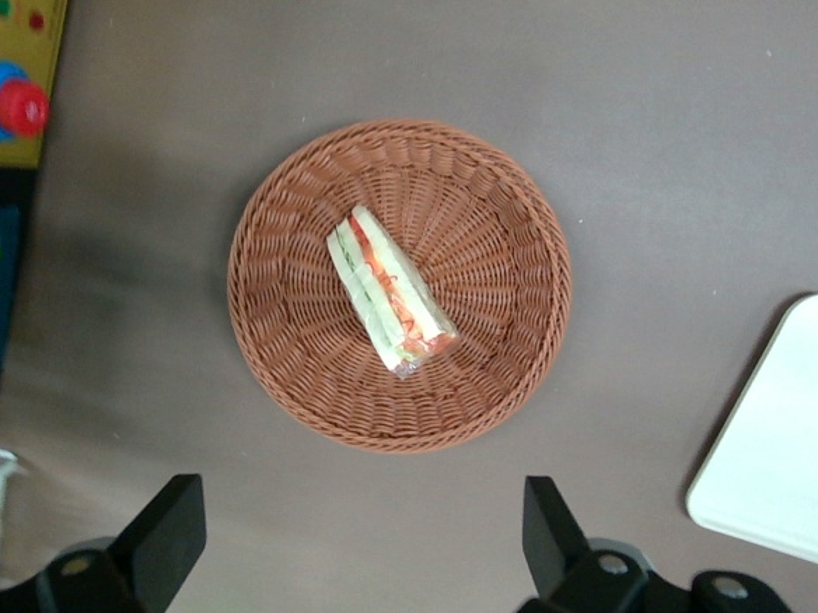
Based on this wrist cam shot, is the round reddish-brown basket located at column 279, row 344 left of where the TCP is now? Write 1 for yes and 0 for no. 1
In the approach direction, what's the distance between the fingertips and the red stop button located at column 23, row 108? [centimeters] 27.3 cm
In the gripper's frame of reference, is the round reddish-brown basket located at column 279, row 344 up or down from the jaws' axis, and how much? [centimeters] 3.7 cm down
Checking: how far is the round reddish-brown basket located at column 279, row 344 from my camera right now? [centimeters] 50.5 cm
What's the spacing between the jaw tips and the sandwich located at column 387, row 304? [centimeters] 25.7 cm
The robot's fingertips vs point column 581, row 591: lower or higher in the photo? higher
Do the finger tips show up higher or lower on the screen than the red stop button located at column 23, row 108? lower
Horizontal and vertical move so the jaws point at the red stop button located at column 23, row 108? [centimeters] 27.5 cm to the left; 16.1 cm up
